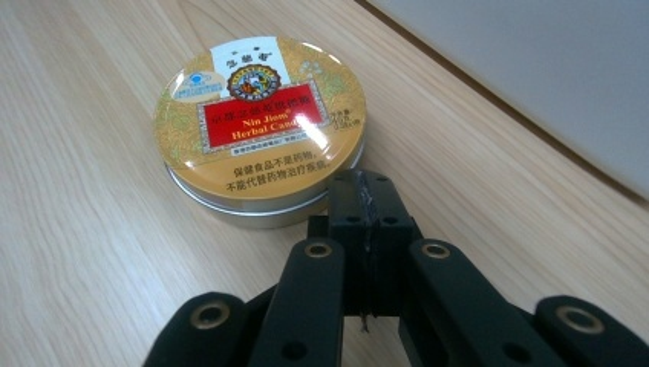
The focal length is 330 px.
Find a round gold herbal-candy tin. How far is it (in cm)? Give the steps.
Location: (260, 118)
Endpoints: (204, 204), (317, 48)
Apparent size = sqrt((317 - 204)**2 + (204 - 48)**2) = 193 px
Physical size ~ 7.1 cm
Depth = focal length * physical size / apparent size = 330 * 7.1 / 193 = 12.1 cm
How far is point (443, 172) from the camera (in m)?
0.127
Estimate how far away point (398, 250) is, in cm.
7.7
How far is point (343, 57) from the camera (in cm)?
15.6
